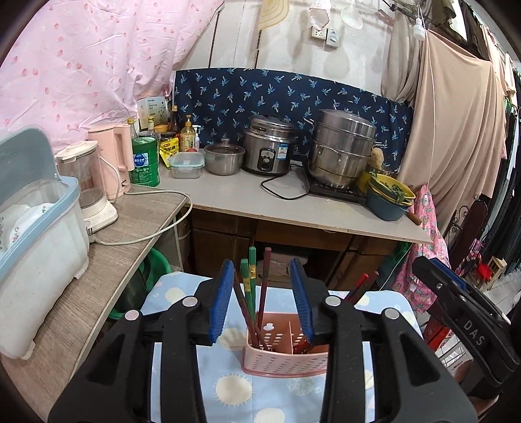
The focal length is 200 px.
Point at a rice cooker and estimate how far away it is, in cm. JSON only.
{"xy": [270, 140], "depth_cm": 83.0}
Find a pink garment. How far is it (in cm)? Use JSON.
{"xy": [420, 297], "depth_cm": 75.8}
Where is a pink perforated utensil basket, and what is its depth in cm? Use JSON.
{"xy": [281, 329], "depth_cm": 27.0}
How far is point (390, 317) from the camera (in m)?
0.06
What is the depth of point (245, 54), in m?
0.92
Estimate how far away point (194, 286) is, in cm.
42.4
